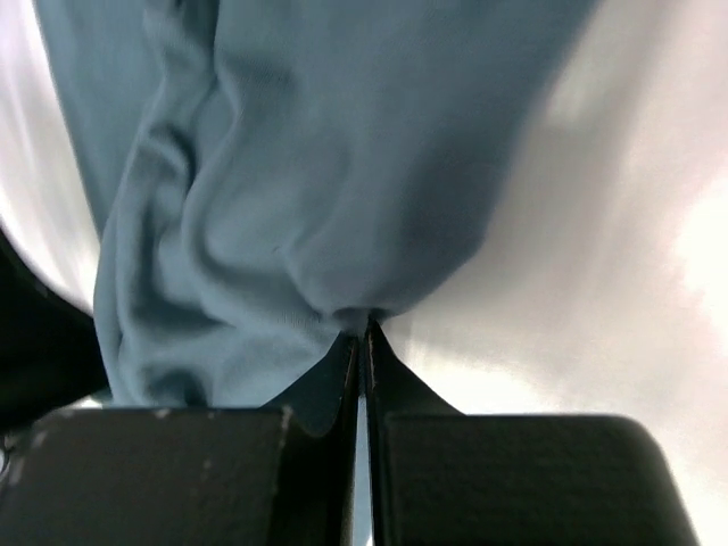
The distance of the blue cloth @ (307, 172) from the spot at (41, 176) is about 18.4 cm.
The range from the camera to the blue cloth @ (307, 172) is 14.3 cm.
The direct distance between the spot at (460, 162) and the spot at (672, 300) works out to 6.3 cm.
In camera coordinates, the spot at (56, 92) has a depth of 20.3 cm.
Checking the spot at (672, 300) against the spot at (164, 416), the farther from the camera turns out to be the spot at (672, 300).
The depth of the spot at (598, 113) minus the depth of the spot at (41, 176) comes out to -13.8 cm.
